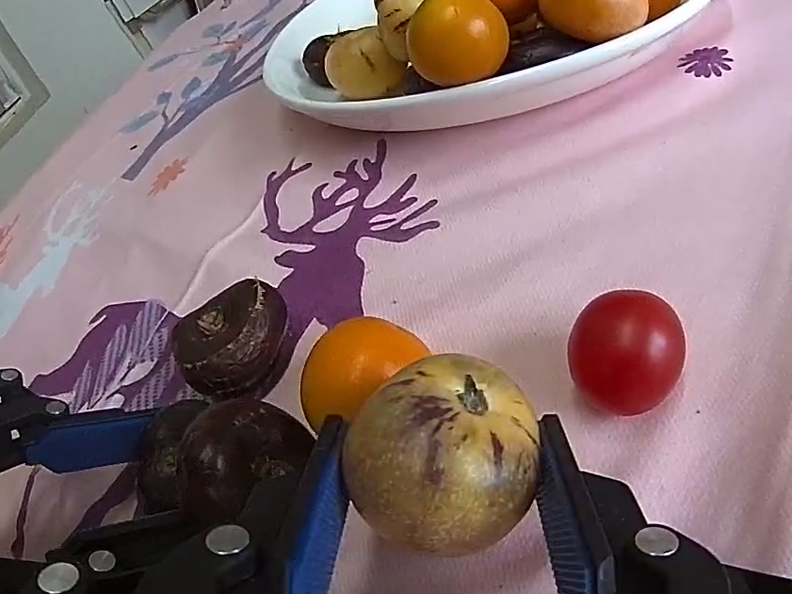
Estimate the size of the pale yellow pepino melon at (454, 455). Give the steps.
Physical span ≈ 3.6 cm
Edge pixels: (344, 455), (538, 455)
Apparent span = 538 - 344 = 194 px
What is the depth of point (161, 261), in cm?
26.3
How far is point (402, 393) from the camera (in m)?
0.11
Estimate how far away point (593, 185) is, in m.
0.20
